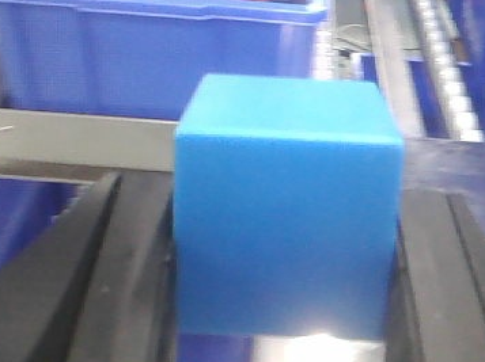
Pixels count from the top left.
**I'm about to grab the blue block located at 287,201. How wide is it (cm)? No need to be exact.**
approx. 3 centimetres

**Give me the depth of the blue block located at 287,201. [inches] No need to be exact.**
approx. 4 inches

